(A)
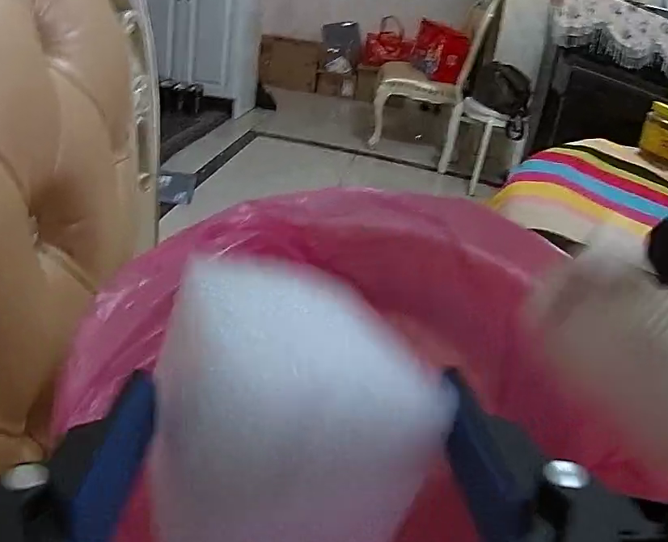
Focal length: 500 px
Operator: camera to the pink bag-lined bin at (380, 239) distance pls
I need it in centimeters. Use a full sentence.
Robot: The scene depth at the pink bag-lined bin at (380, 239) is 24.9 centimeters.
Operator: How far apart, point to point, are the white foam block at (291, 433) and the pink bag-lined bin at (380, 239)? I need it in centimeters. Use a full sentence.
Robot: The Euclidean distance from the white foam block at (291, 433) to the pink bag-lined bin at (380, 239) measures 15.4 centimeters.
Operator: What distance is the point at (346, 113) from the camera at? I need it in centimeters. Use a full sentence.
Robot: The scene depth at the point at (346, 113) is 334.7 centimeters.
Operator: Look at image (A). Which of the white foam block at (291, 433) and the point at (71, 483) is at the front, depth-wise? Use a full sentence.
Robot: Comparing how far the white foam block at (291, 433) and the point at (71, 483) are from the camera, the nearer is the point at (71, 483).
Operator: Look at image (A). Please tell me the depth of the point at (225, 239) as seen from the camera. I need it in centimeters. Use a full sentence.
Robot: Judging by eye, the point at (225, 239) is 22.3 centimeters from the camera.
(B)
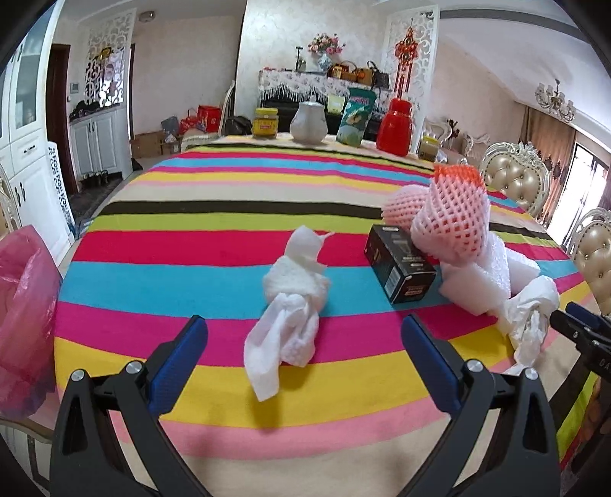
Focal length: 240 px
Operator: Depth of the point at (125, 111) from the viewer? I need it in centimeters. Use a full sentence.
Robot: The point at (125, 111) is at a depth of 190.5 centimeters.
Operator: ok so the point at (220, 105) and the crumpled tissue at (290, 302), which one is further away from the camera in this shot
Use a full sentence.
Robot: As for the point at (220, 105) and the crumpled tissue at (290, 302), the farther away is the point at (220, 105).
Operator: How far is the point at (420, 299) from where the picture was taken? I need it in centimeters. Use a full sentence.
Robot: The point at (420, 299) is at a depth of 21.0 centimeters.
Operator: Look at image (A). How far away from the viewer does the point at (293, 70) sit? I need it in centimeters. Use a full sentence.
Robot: From the lens, the point at (293, 70) is about 371.5 centimeters away.
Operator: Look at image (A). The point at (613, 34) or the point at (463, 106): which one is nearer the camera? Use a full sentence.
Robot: Checking the point at (613, 34) against the point at (463, 106), the one with less depth is the point at (613, 34).
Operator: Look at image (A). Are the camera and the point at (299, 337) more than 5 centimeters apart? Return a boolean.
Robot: true
